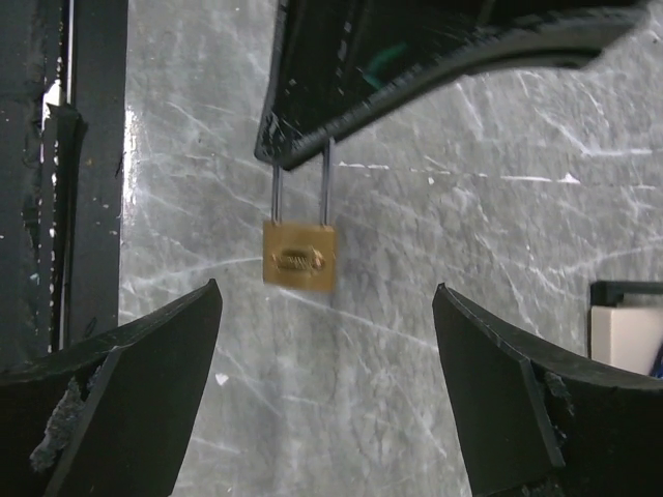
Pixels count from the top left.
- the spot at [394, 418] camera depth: 346mm
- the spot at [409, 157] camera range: 366mm
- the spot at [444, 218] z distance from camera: 372mm
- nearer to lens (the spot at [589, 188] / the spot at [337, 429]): The spot at [337, 429]
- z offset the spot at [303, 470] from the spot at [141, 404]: 229mm
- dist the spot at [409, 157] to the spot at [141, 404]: 316mm
